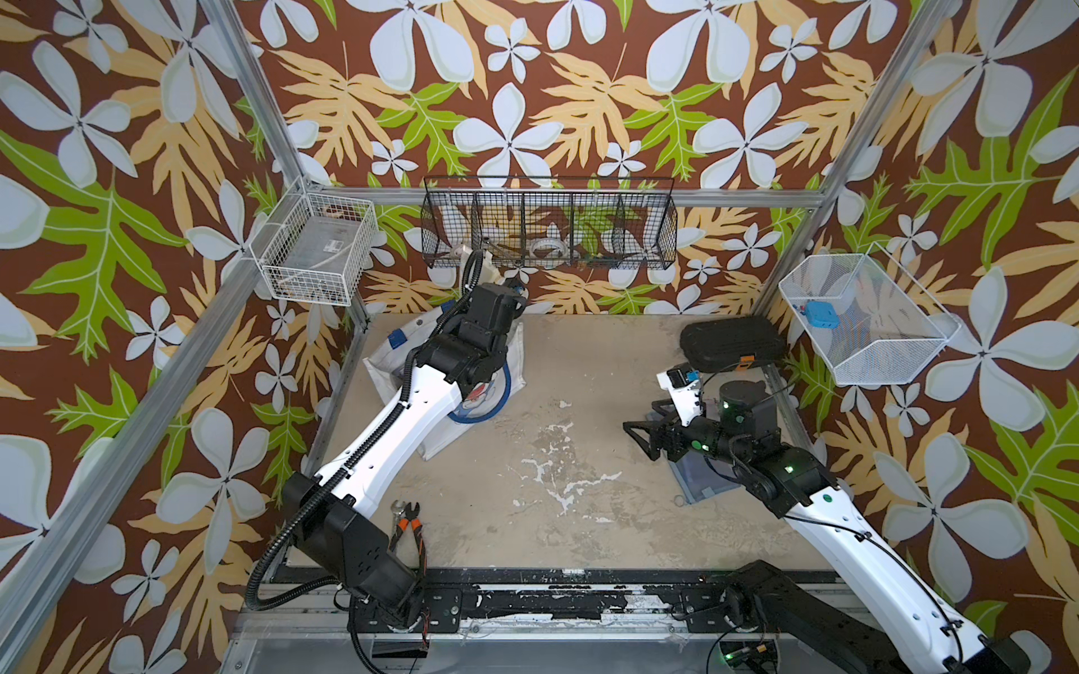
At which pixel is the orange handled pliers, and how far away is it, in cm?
(411, 511), 87.2 cm
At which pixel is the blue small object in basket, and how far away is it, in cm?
(819, 314), 87.3 cm
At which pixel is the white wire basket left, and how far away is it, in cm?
(318, 243), 88.1 cm
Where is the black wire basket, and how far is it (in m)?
(477, 221), 0.986 m
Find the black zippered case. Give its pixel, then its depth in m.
(737, 352), 1.076 m
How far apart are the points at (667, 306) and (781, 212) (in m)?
0.372
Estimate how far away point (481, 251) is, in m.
0.840
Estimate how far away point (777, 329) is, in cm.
117.1
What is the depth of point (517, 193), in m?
0.927
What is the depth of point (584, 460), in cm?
94.9
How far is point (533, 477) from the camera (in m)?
0.924
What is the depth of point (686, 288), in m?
1.199
